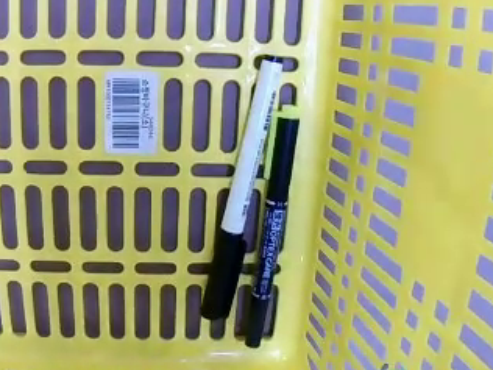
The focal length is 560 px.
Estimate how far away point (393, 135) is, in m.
0.212
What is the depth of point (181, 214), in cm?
28.8
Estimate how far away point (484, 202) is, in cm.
16.1
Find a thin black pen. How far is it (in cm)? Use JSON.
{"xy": [273, 230], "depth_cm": 28.9}
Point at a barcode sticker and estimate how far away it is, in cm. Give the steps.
Pixel: (131, 113)
Edges: (131, 72), (131, 152)
Size in the image = 152 − 72 = 80 px
Physical size ≈ 3.9 cm
Depth = focal length × physical size ÷ size in the image = 560 × 3.9 ÷ 80 = 27.3 cm
